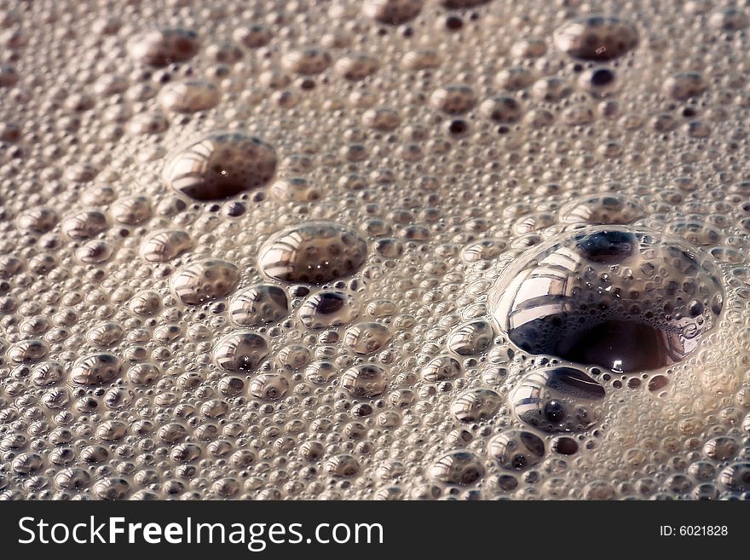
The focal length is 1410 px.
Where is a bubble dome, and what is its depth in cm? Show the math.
Pixel: (610, 297)
Edges: (489, 297), (723, 297)
Span in pixels = 723 - 489 = 234 px
Actual span: about 1.6 cm
Depth = focal length * actual span / span in pixels = 1410 * 1.6 / 234 = 9.6 cm
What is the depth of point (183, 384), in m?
0.097
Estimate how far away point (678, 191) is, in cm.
10.4
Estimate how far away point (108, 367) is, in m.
0.098
